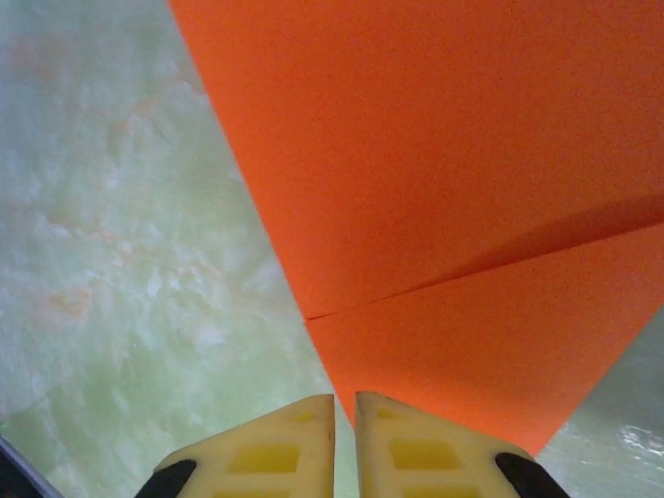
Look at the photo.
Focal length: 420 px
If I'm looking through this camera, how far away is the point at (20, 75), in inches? It's about 8.9 in away.
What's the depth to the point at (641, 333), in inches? Somewhere near 3.5 in.
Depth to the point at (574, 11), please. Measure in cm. Estimated at 8.5 cm.
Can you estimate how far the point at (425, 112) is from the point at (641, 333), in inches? That's roughly 2.8 in.
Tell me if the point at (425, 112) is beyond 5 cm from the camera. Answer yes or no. yes
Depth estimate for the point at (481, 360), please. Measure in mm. 105 mm from the camera.
